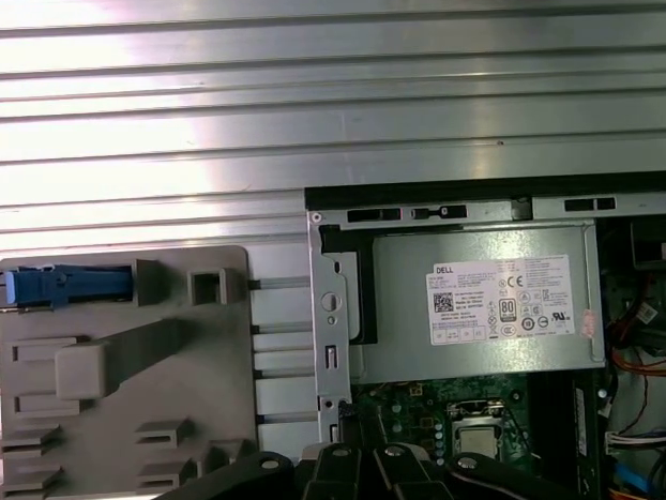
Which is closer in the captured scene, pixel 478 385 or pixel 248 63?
pixel 478 385

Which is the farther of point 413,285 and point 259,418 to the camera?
point 259,418

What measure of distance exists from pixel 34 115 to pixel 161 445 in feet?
1.025

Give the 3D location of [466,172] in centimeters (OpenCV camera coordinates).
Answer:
(12.2, -7.0, 38.6)

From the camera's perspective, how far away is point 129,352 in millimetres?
268

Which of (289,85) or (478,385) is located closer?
(478,385)

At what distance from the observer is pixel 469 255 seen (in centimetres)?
22.2

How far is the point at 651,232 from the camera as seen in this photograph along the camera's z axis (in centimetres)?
22.7

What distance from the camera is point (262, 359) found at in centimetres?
37.3

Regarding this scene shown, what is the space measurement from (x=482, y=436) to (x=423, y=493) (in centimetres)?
30.4

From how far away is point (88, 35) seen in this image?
1.263 feet

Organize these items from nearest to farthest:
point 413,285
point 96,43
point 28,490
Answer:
1. point 413,285
2. point 28,490
3. point 96,43

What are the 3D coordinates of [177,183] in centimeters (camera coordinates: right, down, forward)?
(-14.0, -5.9, 38.0)

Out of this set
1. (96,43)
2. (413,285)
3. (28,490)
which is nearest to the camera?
(413,285)

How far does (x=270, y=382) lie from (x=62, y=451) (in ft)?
0.611

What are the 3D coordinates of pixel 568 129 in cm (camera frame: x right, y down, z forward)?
(21.8, -11.2, 39.0)

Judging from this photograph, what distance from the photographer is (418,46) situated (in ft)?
1.284

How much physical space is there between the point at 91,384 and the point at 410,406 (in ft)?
0.790

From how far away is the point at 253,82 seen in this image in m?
0.386

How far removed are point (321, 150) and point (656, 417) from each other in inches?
14.36

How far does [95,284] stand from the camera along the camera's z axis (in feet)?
0.935

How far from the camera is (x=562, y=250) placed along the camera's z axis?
0.223m

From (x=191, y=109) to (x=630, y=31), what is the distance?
1.362 ft
